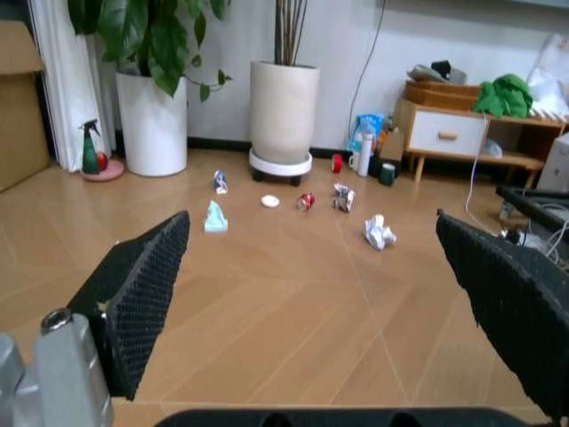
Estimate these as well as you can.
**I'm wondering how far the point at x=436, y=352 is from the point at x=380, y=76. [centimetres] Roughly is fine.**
161

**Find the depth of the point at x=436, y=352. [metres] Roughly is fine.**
0.84

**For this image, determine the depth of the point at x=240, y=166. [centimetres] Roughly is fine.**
189

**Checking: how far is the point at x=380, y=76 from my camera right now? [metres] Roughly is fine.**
2.03

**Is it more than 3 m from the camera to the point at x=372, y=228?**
No

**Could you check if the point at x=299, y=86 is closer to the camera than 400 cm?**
Yes

